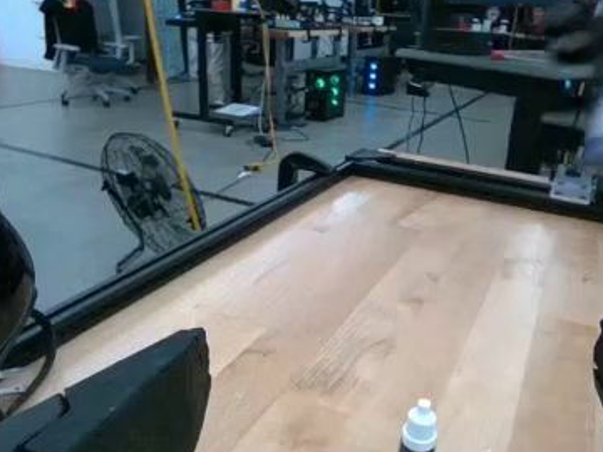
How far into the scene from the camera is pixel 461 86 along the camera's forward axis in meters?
1.097

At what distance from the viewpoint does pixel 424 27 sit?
1.200 meters

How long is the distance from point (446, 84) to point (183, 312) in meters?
0.876

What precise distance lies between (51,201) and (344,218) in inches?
94.35

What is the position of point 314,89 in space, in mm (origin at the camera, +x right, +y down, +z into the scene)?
(103, -1018, 4100)

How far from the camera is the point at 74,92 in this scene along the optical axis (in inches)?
179.32

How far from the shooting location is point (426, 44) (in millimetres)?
1210

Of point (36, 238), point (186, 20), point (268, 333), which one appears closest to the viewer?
point (268, 333)

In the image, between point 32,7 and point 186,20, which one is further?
point 32,7

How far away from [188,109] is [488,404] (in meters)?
4.332

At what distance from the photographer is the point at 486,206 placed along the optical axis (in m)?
0.688

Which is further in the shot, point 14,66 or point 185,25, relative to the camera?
point 14,66

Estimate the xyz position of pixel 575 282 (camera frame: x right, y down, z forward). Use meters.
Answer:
(0.265, 0.054, 0.502)

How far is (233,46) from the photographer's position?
4245mm

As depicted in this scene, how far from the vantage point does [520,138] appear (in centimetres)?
103.8

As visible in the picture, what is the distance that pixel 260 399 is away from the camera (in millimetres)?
333

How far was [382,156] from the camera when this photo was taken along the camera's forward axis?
0.802 metres

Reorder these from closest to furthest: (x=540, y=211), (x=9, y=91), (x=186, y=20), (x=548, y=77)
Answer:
(x=540, y=211), (x=548, y=77), (x=186, y=20), (x=9, y=91)

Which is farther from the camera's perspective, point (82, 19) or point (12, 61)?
point (12, 61)

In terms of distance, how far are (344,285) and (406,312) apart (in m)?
0.064

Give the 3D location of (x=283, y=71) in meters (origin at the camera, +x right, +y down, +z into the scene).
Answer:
(-0.118, -1.118, 3.985)

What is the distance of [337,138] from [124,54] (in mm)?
2028

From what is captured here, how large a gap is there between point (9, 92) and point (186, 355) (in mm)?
5237
